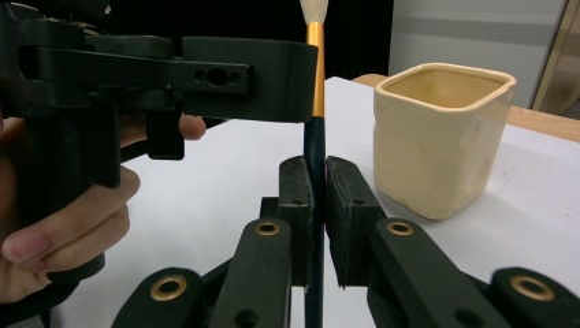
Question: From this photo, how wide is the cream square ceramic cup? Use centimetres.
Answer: 9.7 centimetres

